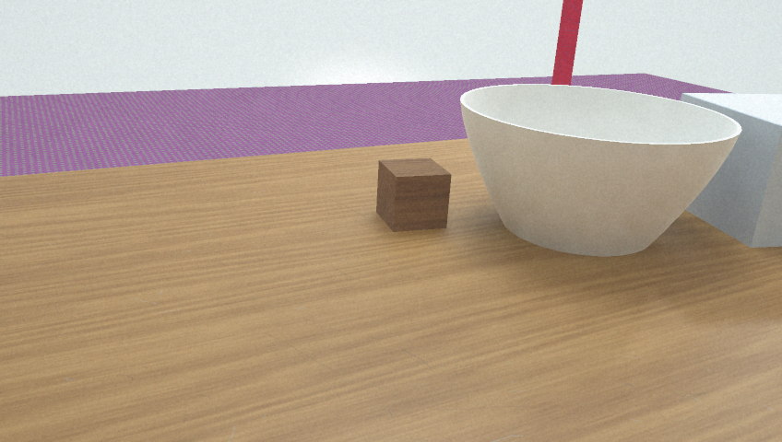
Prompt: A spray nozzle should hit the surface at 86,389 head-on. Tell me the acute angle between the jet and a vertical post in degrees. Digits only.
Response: 0

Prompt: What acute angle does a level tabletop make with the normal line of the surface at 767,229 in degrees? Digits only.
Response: 0

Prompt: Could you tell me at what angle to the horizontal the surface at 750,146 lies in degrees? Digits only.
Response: 90

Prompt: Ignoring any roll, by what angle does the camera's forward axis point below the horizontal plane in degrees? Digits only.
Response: 21

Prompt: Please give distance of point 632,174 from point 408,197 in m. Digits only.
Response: 0.12

